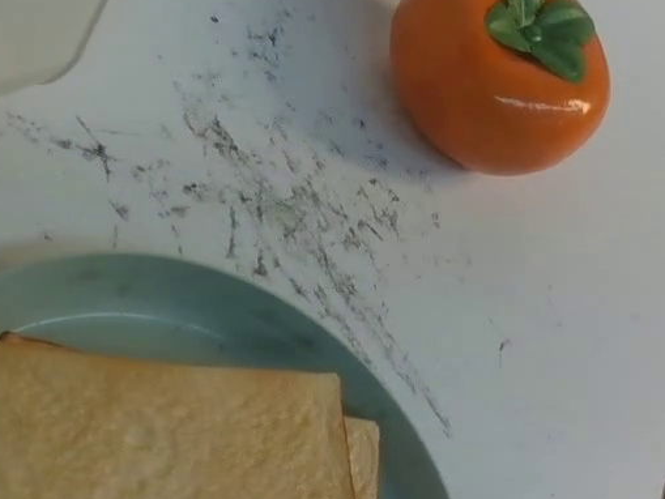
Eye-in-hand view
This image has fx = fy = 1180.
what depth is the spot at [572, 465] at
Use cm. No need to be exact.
Depth: 43 cm.

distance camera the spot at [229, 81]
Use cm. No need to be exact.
It's 43 cm away.

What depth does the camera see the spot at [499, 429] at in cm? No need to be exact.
Around 42 cm.

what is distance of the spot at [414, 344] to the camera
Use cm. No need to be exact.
Roughly 42 cm from the viewpoint.

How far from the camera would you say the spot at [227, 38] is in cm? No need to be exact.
44 cm.

